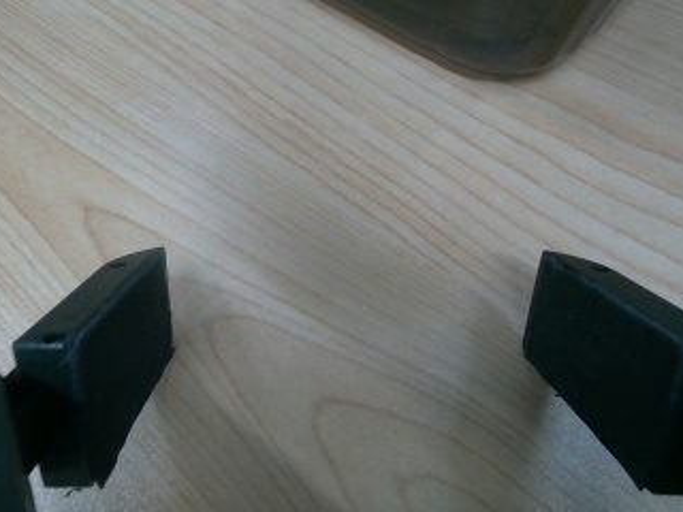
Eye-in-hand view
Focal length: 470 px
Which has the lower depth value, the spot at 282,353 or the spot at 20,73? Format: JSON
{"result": "spot at 282,353"}
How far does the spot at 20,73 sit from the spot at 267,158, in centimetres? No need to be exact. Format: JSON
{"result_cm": 9}
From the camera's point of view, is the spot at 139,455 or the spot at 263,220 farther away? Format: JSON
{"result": "spot at 263,220"}
